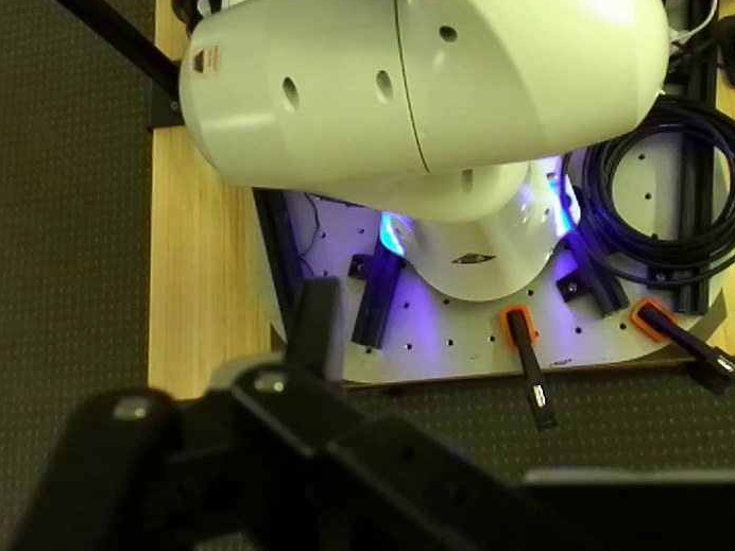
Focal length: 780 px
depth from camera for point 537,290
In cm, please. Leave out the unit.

73.9

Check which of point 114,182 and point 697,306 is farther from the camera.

point 114,182

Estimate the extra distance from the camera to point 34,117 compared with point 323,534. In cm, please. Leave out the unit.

179.3

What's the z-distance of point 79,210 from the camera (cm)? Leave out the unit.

181.0

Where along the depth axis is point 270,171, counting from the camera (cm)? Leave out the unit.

42.1

